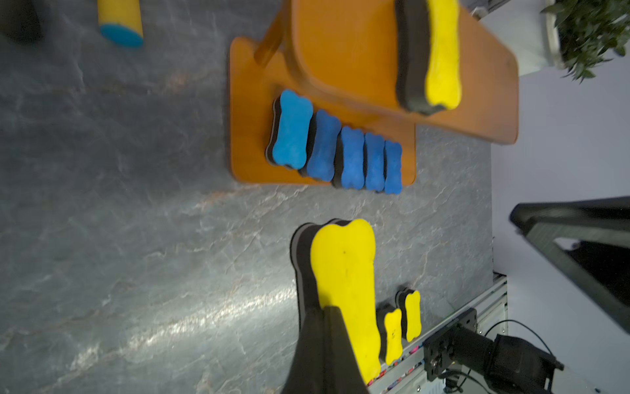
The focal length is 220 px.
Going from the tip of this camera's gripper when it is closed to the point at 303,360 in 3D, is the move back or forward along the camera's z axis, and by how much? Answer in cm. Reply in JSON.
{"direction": "back", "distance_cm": 2.9}

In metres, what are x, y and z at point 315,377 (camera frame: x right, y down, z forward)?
(0.000, 0.048, 0.063)

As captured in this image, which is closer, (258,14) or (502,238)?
(258,14)

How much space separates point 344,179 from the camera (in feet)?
0.847

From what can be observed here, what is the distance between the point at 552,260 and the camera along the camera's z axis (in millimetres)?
141

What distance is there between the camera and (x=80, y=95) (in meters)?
0.161

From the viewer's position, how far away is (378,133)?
0.322 m

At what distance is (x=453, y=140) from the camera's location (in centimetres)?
46.0

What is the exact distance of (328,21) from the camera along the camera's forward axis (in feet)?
0.354

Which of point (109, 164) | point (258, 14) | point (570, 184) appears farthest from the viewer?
point (570, 184)

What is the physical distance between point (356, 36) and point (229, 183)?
6.37 inches

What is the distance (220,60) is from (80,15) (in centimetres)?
9.5

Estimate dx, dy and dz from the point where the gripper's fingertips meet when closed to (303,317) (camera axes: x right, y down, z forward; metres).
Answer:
(-0.006, -0.001, 0.000)

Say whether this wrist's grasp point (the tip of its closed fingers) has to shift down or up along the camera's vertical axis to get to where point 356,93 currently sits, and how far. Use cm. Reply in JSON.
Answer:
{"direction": "up", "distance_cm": 10.1}

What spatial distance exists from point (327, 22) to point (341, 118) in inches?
7.03

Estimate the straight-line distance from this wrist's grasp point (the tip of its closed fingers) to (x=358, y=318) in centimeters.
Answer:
2.1

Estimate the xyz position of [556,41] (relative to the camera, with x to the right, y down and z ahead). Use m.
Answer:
(0.398, -0.239, 0.368)

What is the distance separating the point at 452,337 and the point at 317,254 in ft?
1.608

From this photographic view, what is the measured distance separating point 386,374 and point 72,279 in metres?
0.400

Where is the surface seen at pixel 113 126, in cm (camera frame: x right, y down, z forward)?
(-15.9, -4.9, 17.1)

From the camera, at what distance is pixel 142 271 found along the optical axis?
18.1 centimetres

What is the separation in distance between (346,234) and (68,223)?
201 millimetres

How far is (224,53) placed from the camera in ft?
0.705

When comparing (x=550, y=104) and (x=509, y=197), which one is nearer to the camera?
(x=550, y=104)

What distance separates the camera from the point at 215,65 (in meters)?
0.211

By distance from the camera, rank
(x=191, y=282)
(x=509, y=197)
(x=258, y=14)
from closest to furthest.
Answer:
(x=191, y=282)
(x=258, y=14)
(x=509, y=197)

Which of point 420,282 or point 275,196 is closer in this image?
point 275,196
